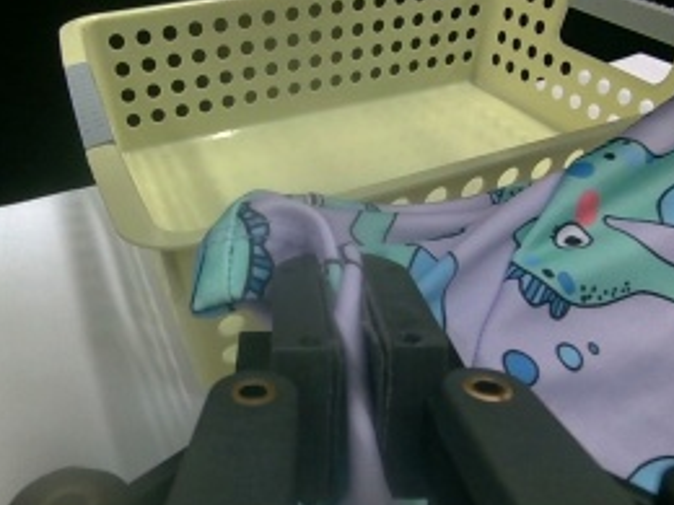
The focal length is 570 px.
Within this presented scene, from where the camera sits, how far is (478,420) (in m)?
0.066

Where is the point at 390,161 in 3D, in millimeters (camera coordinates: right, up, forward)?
(30, 53, 337)

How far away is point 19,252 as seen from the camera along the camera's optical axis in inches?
10.75

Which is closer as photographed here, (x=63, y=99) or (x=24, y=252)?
(x=24, y=252)

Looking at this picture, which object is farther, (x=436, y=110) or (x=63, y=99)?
(x=63, y=99)

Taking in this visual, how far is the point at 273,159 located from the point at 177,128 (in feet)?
0.212

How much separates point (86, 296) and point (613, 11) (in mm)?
314

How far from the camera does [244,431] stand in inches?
2.48

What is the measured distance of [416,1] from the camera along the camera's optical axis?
371 millimetres

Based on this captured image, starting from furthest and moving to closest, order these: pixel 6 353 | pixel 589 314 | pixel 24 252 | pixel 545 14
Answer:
pixel 545 14
pixel 24 252
pixel 6 353
pixel 589 314

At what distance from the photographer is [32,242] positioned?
0.916 ft

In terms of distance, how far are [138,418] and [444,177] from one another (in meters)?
0.140

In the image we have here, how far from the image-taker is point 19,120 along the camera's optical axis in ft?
3.446

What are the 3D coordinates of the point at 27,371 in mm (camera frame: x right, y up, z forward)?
(-126, -49, 218)

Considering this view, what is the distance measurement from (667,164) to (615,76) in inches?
6.75

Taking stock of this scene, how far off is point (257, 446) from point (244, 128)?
1.070ft

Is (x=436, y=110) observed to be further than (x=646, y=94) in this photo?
Yes

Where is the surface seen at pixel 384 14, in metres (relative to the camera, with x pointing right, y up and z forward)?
(0.030, 0.151, 0.366)

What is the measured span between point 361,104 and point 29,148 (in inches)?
37.76

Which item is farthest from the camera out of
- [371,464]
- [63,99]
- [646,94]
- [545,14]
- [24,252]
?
[63,99]

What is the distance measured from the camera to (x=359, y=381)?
0.286 feet

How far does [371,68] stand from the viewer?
383 mm

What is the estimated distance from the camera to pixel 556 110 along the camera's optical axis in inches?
14.54
